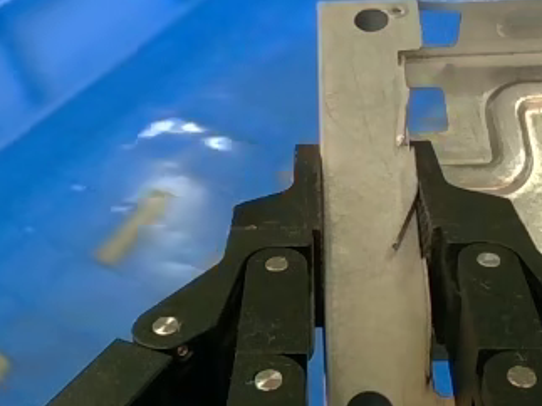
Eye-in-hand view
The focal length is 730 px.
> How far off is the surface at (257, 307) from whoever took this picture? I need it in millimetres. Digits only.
111
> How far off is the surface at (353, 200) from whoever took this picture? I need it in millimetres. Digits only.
151
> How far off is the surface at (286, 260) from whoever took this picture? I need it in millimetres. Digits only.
122
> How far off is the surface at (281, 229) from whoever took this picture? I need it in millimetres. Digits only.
132
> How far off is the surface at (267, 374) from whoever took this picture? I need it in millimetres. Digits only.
99
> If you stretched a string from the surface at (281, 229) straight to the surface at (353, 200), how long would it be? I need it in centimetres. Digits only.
2.5
